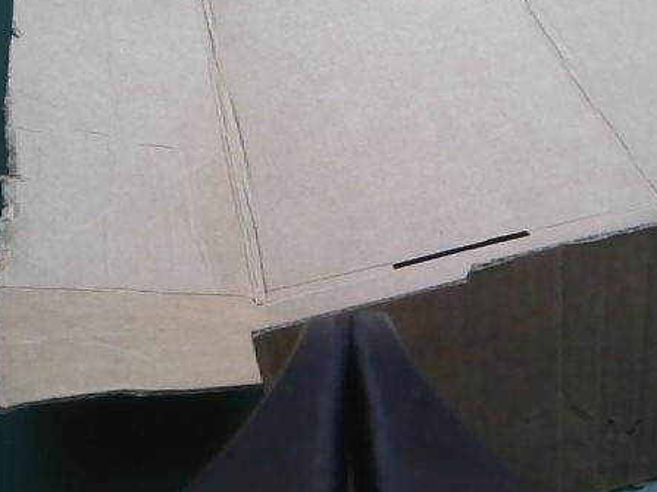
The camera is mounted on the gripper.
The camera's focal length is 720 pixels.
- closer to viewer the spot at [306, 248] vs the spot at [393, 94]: spot at [306, 248]
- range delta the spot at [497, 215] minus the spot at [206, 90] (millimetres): -57
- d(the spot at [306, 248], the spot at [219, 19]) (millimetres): 166
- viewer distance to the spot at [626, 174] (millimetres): 318
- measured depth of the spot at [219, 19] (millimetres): 400
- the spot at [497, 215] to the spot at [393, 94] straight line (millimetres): 87
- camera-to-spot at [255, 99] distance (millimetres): 362
